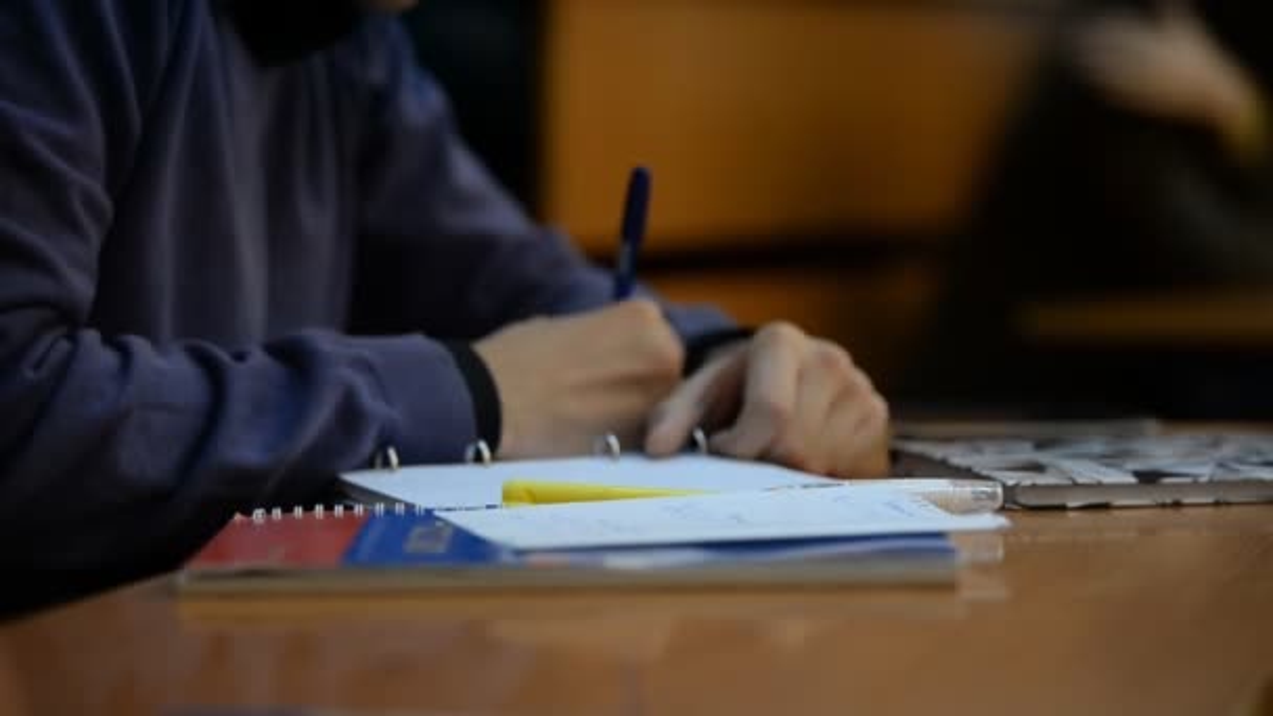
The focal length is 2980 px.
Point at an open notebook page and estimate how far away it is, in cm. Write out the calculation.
Location: (717, 520)
Endpoints: (440, 516), (1006, 520)
Size in the image = √((1006 − 440)² + (520 − 516)²) = 566 px
Physical size ≈ 19.7 cm
Distance from the camera = focal length × physical size ÷ size in the image = 2980 × 19.7 ÷ 566 = 103.7 cm
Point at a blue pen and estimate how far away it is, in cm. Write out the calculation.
Location: (631, 233)
Endpoints: (620, 300), (641, 168)
Size in the image = √((641 − 620)² + (300 − 168)²) = 134 px
Physical size ≈ 6.6 cm
Distance from the camera = focal length × physical size ÷ size in the image = 2980 × 6.6 ÷ 134 = 146.8 cm
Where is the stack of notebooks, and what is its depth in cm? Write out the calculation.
Location: (587, 532)
Endpoints: (179, 576), (1001, 526)
Size in the image = √((1001 − 179)² + (576 − 526)²) = 824 px
Physical size ≈ 28.0 cm
Distance from the camera = focal length × physical size ÷ size in the image = 2980 × 28.0 ÷ 824 = 101.3 cm
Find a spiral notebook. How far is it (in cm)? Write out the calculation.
Location: (484, 562)
Endpoints: (195, 555), (955, 562)
Size in the image = √((955 − 195)² + (562 − 555)²) = 760 px
Physical size ≈ 25.4 cm
Distance from the camera = focal length × physical size ÷ size in the image = 2980 × 25.4 ÷ 760 = 99.6 cm
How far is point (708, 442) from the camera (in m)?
1.297
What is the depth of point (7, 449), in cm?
111.4
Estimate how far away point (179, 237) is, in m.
1.365
